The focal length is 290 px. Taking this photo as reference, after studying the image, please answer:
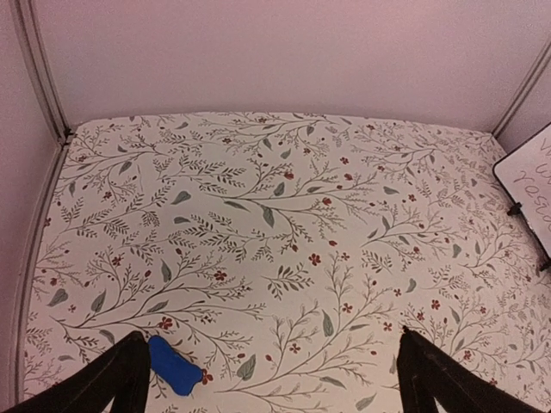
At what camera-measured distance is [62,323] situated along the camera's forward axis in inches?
10.83

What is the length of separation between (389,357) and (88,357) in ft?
1.20

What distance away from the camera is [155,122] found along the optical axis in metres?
0.51

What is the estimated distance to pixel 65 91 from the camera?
0.43m

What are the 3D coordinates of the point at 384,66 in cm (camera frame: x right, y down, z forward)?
(23.1, -28.2, 53.5)

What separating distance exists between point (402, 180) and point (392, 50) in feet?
0.87

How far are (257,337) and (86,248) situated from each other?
0.26m

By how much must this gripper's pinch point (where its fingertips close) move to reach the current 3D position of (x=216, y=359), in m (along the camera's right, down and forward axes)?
(-0.063, 0.124, 0.199)

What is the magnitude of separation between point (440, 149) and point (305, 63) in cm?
37.4

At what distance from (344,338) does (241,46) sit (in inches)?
18.87

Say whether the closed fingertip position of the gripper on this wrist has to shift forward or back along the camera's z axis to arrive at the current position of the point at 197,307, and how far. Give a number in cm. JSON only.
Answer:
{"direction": "forward", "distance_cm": 23.3}

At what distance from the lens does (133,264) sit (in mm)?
343

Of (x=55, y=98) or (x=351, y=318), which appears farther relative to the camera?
(x=55, y=98)

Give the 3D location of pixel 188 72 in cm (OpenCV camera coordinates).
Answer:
(-15.1, -23.3, 47.9)

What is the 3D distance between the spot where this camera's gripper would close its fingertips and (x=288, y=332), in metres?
0.25

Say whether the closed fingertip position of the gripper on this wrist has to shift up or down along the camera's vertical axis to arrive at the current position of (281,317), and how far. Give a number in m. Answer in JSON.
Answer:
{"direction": "down", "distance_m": 0.087}

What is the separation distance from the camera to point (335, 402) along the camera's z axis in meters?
0.28

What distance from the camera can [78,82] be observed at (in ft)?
1.40

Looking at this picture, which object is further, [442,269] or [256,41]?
[256,41]

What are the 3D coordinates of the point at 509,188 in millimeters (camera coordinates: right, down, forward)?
(549, -32, 530)

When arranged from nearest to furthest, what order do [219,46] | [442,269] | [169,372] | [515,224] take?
[169,372] → [442,269] → [219,46] → [515,224]

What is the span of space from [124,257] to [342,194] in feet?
1.12

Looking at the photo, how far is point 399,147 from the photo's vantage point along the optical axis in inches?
22.68

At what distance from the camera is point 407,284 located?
0.39m

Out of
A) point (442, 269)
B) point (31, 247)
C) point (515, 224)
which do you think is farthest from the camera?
point (515, 224)

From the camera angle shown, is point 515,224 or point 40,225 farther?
point 515,224

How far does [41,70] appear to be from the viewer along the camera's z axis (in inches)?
14.50
